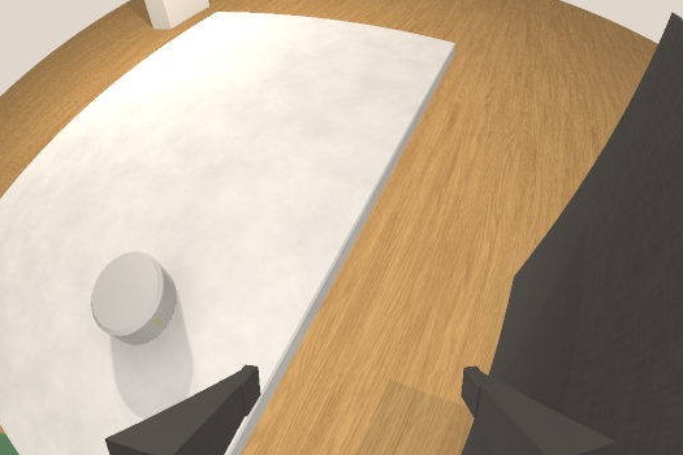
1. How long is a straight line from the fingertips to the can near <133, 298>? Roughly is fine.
22 cm
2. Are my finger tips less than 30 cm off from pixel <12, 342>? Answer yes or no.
no
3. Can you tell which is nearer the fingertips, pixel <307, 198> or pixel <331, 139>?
pixel <307, 198>
